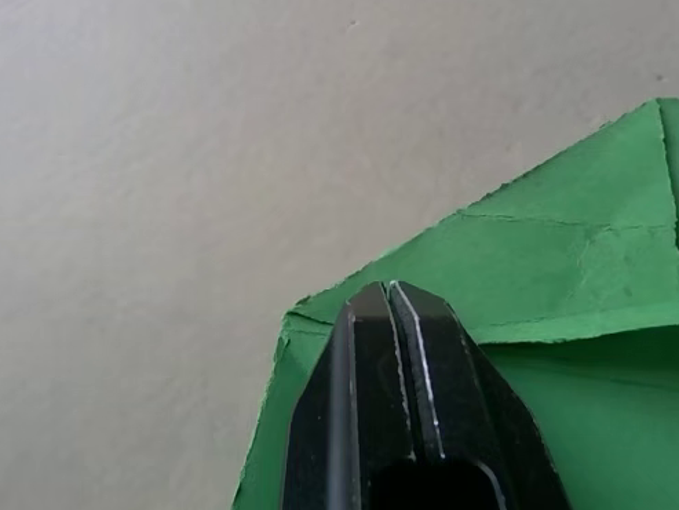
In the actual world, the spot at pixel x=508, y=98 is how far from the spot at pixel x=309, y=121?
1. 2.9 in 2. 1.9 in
2
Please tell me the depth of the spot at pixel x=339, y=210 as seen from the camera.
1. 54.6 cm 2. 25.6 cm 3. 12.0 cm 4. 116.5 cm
3
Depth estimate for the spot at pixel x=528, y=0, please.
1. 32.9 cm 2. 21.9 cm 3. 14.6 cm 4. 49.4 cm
3
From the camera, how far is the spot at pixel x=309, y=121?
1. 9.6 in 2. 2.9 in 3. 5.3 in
3
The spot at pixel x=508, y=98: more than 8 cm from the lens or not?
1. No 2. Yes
2
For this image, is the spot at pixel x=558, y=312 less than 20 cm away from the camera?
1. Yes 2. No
1
